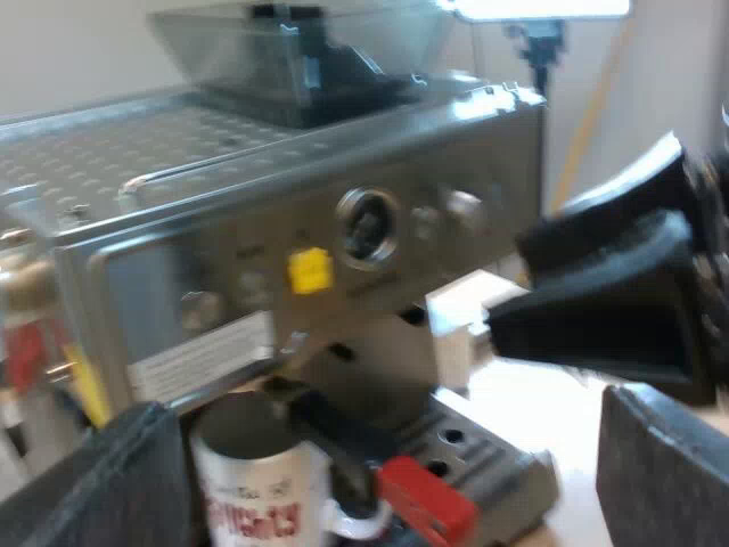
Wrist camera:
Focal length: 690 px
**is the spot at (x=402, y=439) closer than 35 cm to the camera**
Nope.

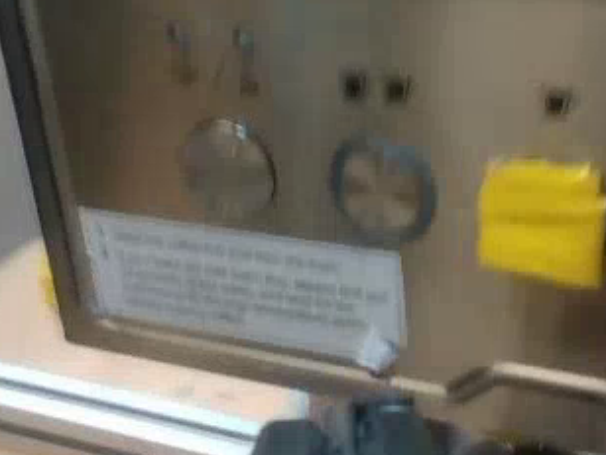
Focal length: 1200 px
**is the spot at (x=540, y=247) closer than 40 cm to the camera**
Yep.

